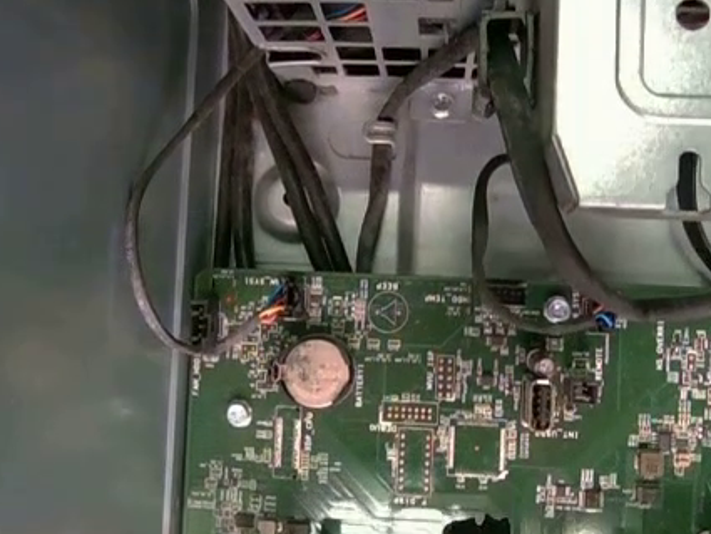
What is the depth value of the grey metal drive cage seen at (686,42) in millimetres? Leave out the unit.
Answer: 115
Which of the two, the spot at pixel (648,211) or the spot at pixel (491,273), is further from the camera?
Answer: spot at pixel (491,273)
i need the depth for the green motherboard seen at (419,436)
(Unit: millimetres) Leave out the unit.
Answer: 196
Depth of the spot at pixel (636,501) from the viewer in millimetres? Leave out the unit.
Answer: 187
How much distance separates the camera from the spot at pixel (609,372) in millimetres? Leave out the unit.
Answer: 191
